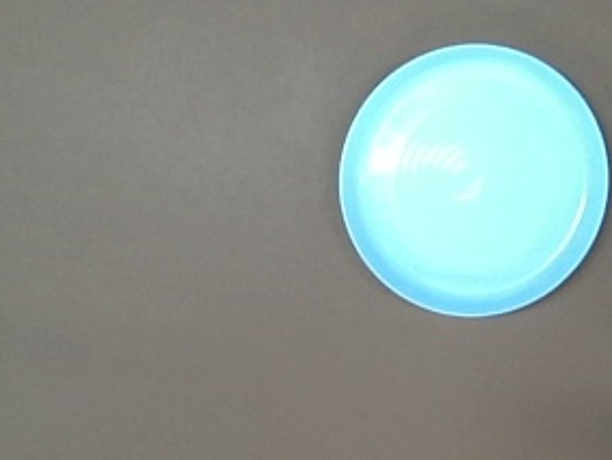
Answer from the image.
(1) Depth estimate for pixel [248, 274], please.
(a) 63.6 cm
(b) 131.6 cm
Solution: a
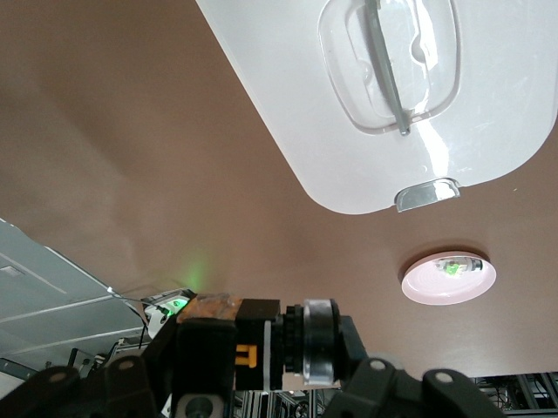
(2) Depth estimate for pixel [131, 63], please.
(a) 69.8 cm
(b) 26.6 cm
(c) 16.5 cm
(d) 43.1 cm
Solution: d
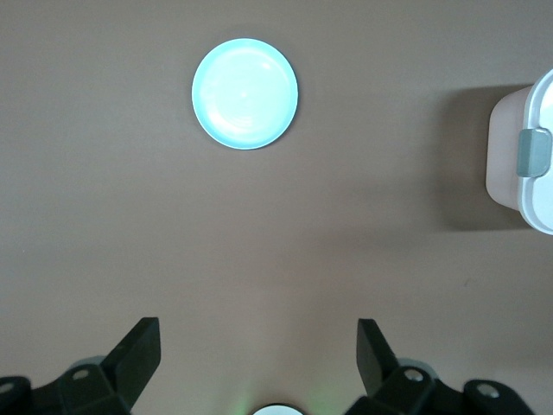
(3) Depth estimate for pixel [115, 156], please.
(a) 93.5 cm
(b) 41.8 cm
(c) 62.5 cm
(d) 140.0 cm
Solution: c
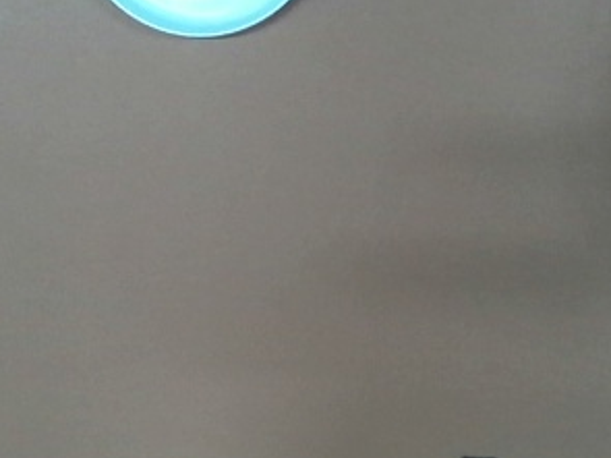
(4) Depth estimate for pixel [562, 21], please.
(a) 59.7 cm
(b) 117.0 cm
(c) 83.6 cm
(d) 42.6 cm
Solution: a
